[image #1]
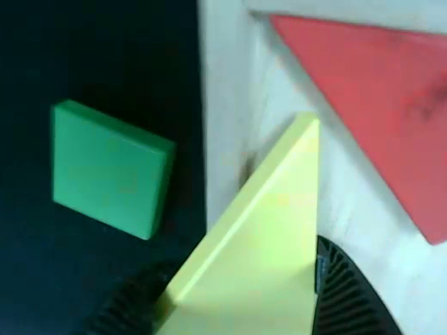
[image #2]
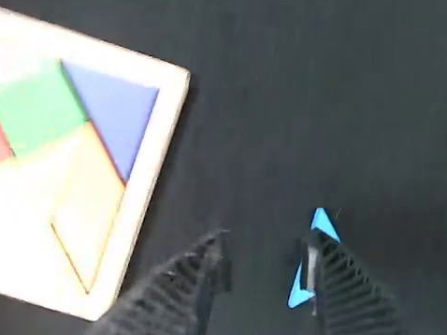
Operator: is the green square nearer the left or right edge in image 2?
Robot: Left.
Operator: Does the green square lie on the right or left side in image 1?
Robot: Left.
